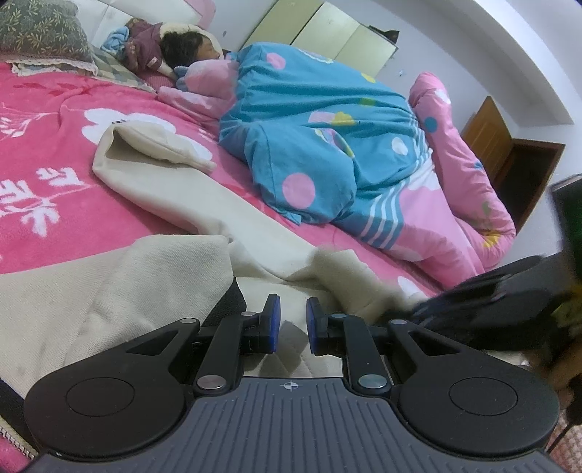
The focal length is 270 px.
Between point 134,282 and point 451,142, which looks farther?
point 451,142

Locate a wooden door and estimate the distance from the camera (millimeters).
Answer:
(509, 153), 2173 millimeters

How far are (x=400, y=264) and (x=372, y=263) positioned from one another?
5.31 inches

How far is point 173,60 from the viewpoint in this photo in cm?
74.8

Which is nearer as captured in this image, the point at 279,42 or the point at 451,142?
the point at 451,142

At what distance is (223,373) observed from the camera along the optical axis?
6.8 cm

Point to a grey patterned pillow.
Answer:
[36, 32]

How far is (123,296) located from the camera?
9.5cm

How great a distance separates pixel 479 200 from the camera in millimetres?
772

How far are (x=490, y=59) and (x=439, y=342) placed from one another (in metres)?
3.315

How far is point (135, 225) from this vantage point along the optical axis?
0.638ft

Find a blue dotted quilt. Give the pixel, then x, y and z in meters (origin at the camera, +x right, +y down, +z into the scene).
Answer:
(309,139), at (0.034, -0.192, 0.496)

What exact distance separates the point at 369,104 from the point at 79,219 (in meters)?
0.772

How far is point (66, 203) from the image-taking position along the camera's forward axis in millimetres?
150

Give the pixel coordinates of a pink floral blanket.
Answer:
(54, 119)

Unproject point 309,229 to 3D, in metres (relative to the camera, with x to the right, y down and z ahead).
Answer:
(0.030, -0.018, 0.465)

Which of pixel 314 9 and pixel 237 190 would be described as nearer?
pixel 237 190

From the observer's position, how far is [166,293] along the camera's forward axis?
0.109 metres

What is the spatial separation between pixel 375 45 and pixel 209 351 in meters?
2.417

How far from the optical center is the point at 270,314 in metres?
0.118

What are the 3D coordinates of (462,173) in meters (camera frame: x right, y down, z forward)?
(0.563, -0.223, 0.759)

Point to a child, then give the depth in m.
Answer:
[192, 45], 0.759 m
